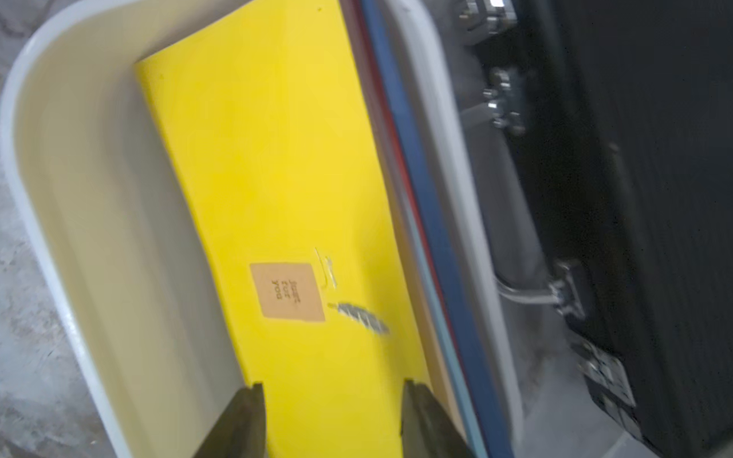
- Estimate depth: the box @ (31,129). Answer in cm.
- about 12.3 centimetres
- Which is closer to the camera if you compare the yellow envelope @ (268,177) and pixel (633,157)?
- the yellow envelope @ (268,177)
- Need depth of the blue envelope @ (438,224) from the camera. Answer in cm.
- about 15.6 centimetres
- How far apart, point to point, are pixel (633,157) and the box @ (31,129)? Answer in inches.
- about 9.5 inches
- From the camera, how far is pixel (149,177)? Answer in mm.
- about 189 millimetres
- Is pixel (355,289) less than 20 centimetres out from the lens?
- yes
